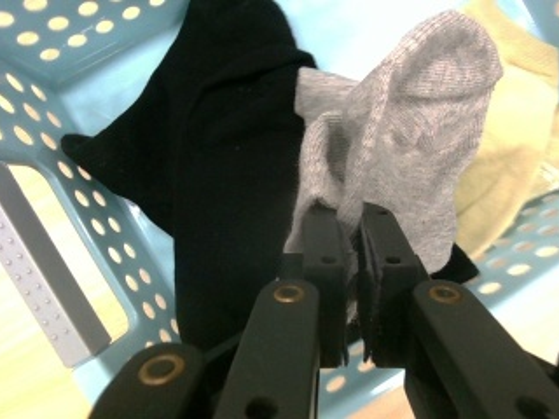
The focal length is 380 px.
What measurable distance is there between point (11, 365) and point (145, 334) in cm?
10.2

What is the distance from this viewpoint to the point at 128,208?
0.21 m

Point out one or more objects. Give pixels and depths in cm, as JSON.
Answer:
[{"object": "grey sock", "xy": [411, 131], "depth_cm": 11.0}, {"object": "beige sock", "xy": [516, 138], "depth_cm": 19.7}, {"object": "basket", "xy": [25, 217], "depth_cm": 14.2}, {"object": "black sock", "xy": [219, 164], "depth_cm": 20.5}]

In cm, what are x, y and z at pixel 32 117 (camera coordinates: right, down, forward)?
(-11.2, -4.2, 18.1)

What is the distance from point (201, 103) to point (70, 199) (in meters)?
0.08

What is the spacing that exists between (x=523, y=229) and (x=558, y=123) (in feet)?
0.24

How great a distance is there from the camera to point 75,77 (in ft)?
0.71

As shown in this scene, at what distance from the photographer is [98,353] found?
5.54 inches

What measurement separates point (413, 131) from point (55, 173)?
15.2 centimetres

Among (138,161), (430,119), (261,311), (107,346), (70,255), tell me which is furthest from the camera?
(70,255)

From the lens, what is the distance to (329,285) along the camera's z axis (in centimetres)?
7.8

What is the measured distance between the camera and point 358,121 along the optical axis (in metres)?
0.10

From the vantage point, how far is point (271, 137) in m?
0.21

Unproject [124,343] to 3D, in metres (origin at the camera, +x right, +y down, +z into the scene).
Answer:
(-0.061, 0.053, 0.156)

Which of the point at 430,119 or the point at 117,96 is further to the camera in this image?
the point at 117,96

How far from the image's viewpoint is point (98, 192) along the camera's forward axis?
0.20m

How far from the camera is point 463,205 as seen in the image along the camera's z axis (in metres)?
0.20

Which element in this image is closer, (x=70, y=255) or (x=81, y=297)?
(x=81, y=297)
